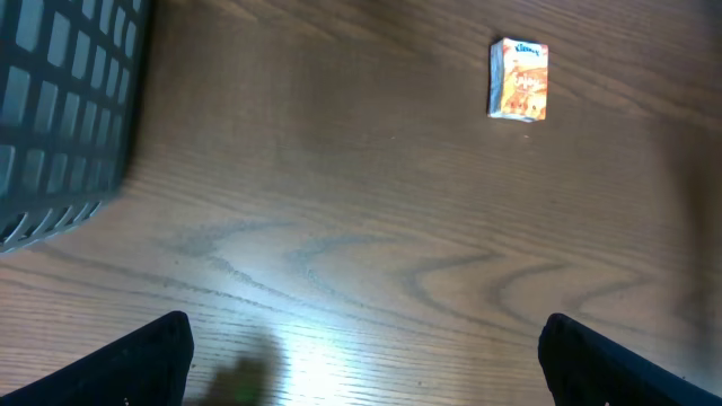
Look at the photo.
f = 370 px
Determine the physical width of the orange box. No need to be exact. 6 centimetres
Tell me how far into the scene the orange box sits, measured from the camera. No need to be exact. 35 centimetres
